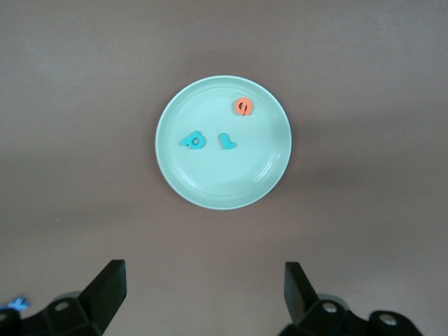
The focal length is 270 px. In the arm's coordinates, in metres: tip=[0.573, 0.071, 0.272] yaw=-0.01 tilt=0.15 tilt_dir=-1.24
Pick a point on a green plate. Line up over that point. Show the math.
Green plate: at (224, 181)
Spot straight below the gripper: (208, 163)
Gap right in the image ≈ 0.024 m
Gap up in the image ≈ -0.030 m
Image right, in the arm's axes = (cos(yaw), sin(yaw)) = (cos(-0.01), sin(-0.01)) = (1.000, -0.010)
Image up, in the arm's axes = (-sin(yaw), cos(yaw)) = (0.010, 1.000)
Move = gap right × image right + gap up × image up = 0.024 × (1.000, -0.010) + (-0.030) × (0.010, 1.000) = (0.024, -0.030) m
Target = tip + move = (0.573, 0.071) + (0.024, -0.030) = (0.597, 0.041) m
Distance to move = √(0.024² + (-0.030)²) = 0.038 m
Already lined up (within 0.02 m)? 0.038 ≥ 0.02, so no
